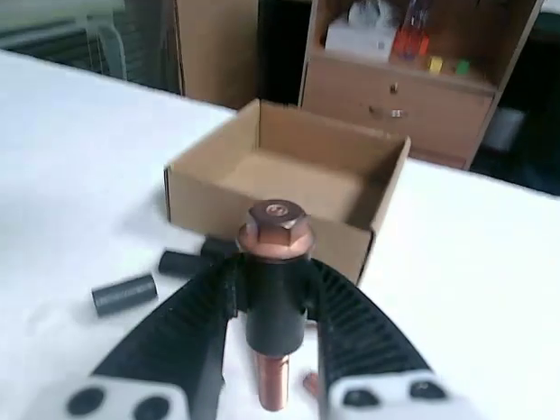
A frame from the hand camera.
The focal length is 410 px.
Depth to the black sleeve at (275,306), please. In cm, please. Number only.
12.6

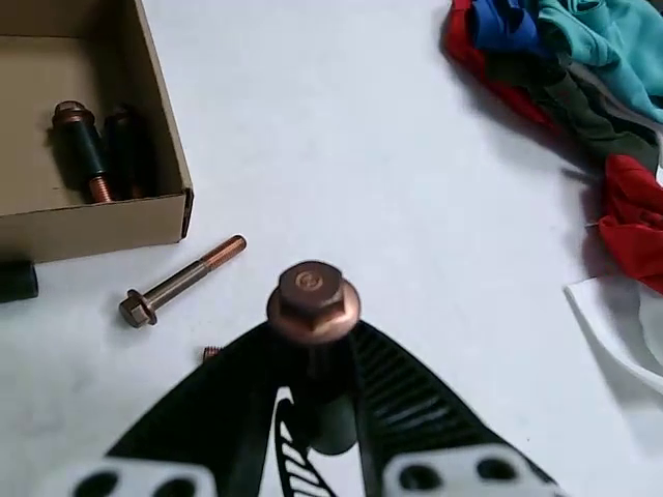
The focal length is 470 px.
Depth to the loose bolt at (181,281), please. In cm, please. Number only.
24.2

